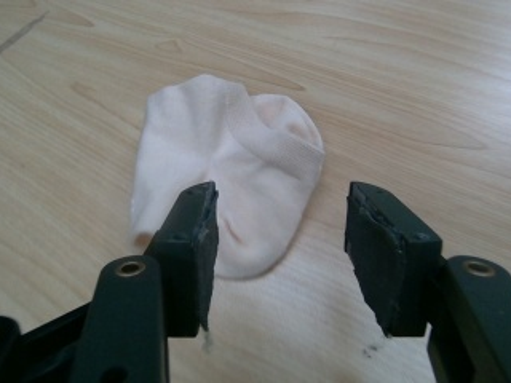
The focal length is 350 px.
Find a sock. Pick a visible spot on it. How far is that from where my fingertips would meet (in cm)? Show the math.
Where the fingertips would meet: at (282, 211), depth ≈ 11.2 cm
Sock: at (230, 139), depth ≈ 16.7 cm
Forward = object depth - fingertip depth = 16.7 - 11.2 = 5.5 cm
Right of the fingertips ≈ -2.0 cm
Down from the fingertips ≈ -3.1 cm
Straight-line distance = √(forward² + right² + down²) = √(5.5² + (-2.0)² + (-3.1)²) = 6.6 cm
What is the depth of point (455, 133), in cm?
17.4
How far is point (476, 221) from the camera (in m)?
0.151
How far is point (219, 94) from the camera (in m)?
0.169
